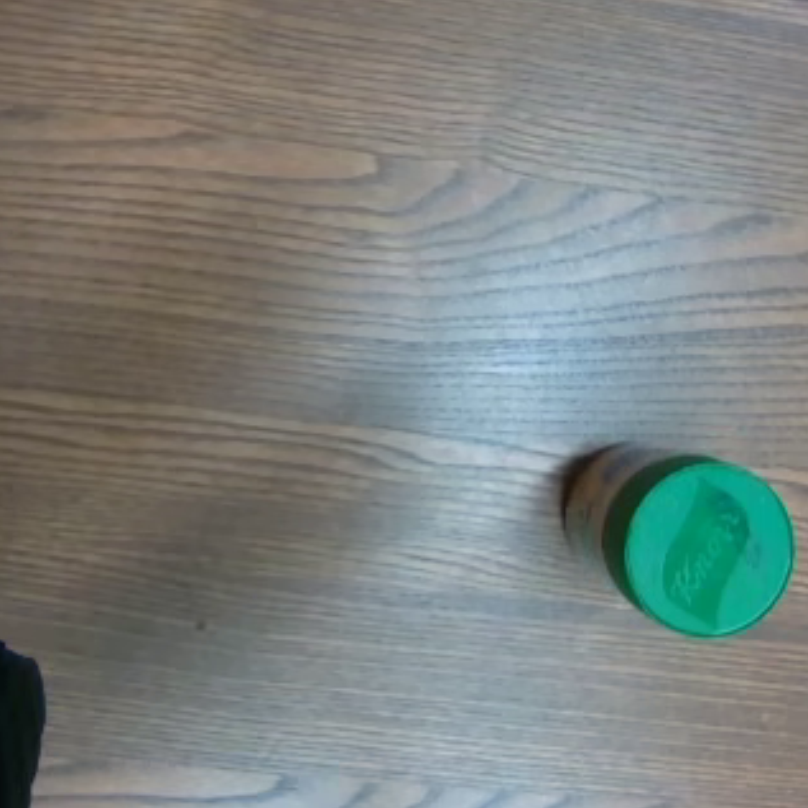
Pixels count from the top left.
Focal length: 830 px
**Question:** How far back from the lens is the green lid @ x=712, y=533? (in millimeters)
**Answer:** around 303mm

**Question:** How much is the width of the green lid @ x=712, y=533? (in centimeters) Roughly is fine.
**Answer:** around 6cm

